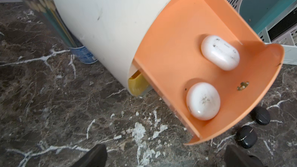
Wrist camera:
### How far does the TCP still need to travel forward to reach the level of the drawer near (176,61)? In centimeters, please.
12.2 cm

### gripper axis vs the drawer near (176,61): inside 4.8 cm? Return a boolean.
True

